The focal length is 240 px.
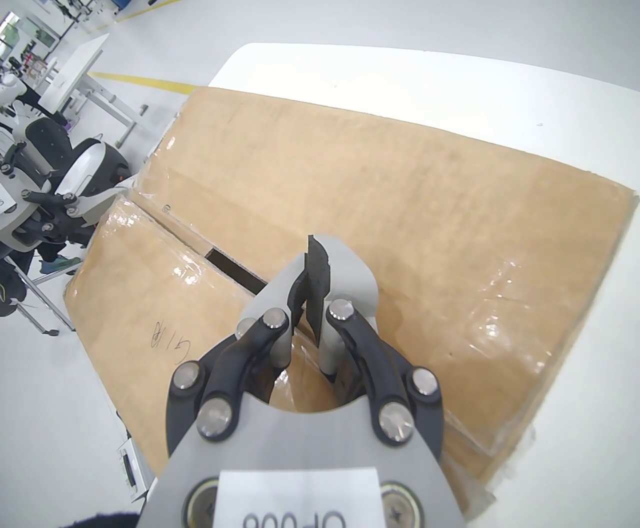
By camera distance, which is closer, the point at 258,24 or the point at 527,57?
the point at 527,57

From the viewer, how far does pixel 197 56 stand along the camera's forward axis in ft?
6.674

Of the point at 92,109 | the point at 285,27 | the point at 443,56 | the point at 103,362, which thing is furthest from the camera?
the point at 92,109

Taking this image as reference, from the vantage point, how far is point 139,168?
1.824 metres

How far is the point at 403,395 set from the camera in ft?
0.207

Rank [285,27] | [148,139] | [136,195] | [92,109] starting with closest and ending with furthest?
[136,195] → [285,27] → [148,139] → [92,109]

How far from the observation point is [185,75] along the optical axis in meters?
2.013

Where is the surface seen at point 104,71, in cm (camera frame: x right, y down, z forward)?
(-295.2, -263.1, 314.1)

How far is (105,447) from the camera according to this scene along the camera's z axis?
1.120 metres

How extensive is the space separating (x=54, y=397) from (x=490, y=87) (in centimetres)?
245.2

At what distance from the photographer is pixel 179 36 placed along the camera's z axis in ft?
7.776

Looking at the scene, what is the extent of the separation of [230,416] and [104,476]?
1782 millimetres

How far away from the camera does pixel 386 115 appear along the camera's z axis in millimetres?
332

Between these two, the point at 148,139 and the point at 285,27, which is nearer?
the point at 285,27

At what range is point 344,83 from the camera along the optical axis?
384 millimetres

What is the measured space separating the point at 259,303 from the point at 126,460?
154.0cm

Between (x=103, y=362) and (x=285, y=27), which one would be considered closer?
(x=103, y=362)

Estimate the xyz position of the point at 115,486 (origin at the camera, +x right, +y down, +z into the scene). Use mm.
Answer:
(-941, 1112, 1025)

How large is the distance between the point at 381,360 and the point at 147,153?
235.5cm

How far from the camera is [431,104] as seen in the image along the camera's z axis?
30.6 cm

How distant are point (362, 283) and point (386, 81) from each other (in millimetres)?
384

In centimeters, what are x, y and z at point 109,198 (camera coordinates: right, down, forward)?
(-19.0, -5.4, 21.9)

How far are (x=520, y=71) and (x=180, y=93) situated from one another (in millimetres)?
2430
